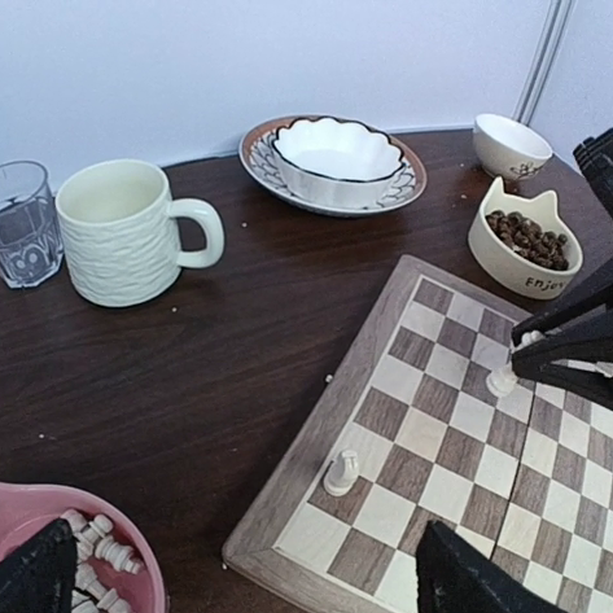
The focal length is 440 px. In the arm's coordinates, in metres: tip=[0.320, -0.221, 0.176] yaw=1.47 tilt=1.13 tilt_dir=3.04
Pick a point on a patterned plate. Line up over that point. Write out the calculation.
Patterned plate: at (255, 154)
Where the gripper would land: (241, 599)
Gap right in the image ~ 0.009 m
Gap up in the image ~ 0.420 m
Image right, in the arm's axes = (cos(yaw), sin(yaw)) = (cos(1.47), sin(1.47)) = (0.101, 0.995)
Image up, in the arm's axes = (-sin(yaw), cos(yaw)) = (-0.995, 0.101)
Move = gap right * image right + gap up * image up = 0.009 * (0.101, 0.995) + 0.420 * (-0.995, 0.101) = (-0.417, 0.051) m
Target = tip + move = (0.320, -0.221) + (-0.417, 0.051) = (-0.097, -0.170) m
Length of the move = sqrt((-0.417)**2 + 0.051**2) = 0.420 m
Lined up before the move (within 0.02 m)? 0.420 >= 0.02, so no
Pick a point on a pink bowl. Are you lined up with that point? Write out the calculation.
Pink bowl: at (5, 512)
Where the gripper would land: (241, 599)
Gap right in the image ~ -0.138 m
Gap up in the image ~ 0.032 m
Image right, in the arm's axes = (cos(yaw), sin(yaw)) = (cos(1.47), sin(1.47)) = (0.101, 0.995)
Image up, in the arm's axes = (-sin(yaw), cos(yaw)) = (-0.995, 0.101)
Move = gap right * image right + gap up * image up = -0.138 * (0.101, 0.995) + 0.032 * (-0.995, 0.101) = (-0.046, -0.134) m
Target = tip + move = (0.320, -0.221) + (-0.046, -0.134) = (0.274, -0.355) m
Length of the move = sqrt((-0.046)**2 + (-0.134)**2) = 0.142 m
Lined up (within 0.02 m)? 0.142 >= 0.02, so no
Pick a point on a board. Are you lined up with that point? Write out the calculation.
Board: at (533, 472)
Where the gripper would land: (241, 599)
Gap right in the image ~ 0.196 m
Gap up in the image ~ 0.061 m
Image right, in the arm's axes = (cos(yaw), sin(yaw)) = (cos(1.47), sin(1.47)) = (0.101, 0.995)
Image up, in the arm's axes = (-sin(yaw), cos(yaw)) = (-0.995, 0.101)
Move = gap right * image right + gap up * image up = 0.196 * (0.101, 0.995) + 0.061 * (-0.995, 0.101) = (-0.041, 0.201) m
Target = tip + move = (0.320, -0.221) + (-0.041, 0.201) = (0.279, -0.020) m
Length of the move = sqrt((-0.041)**2 + 0.201**2) = 0.205 m
Lined up (within 0.02 m)? 0.205 >= 0.02, so no
